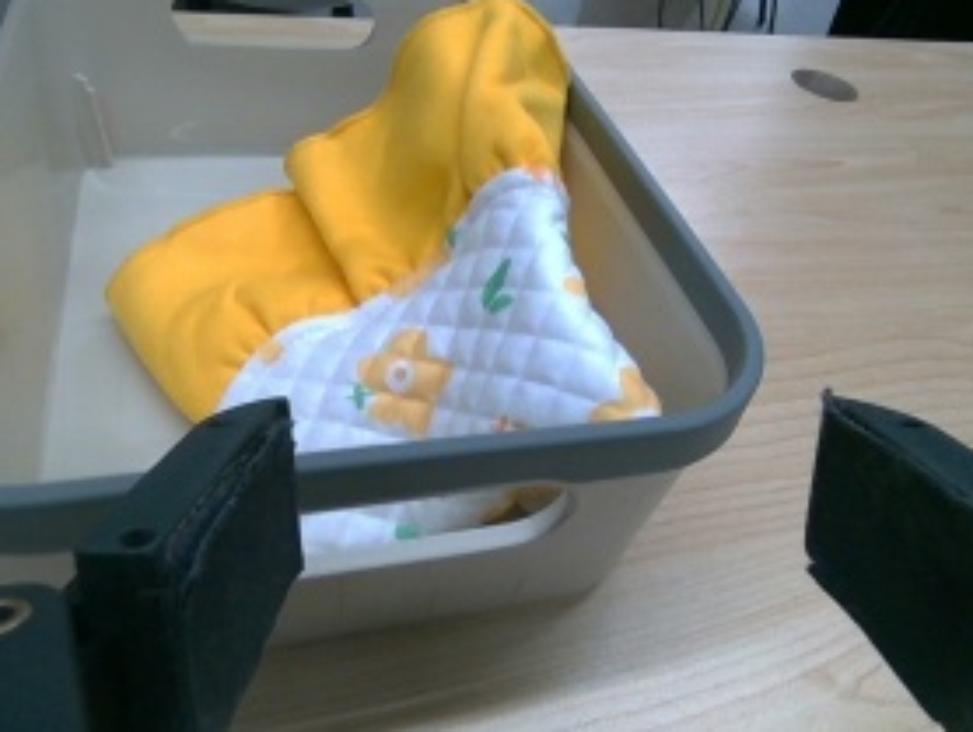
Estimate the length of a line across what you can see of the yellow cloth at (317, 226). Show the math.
Real span ≈ 16.9 cm
Opposite edges: (145, 360), (555, 43)
Apparent span = sqrt((555 - 145)^2 + (360 - 43)^2) = 518 px
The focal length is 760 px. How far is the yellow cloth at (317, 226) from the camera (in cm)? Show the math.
Distance from the camera = focal length * real span / apparent span = 760 * 16.9 / 518 = 24.8 cm
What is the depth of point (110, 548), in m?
0.065
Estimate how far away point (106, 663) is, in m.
0.066
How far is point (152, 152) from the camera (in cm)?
34.2
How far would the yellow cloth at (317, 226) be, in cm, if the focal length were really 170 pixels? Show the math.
Distance from the camera = focal length * real span / apparent span = 170 * 16.9 / 518 = 5.5 cm
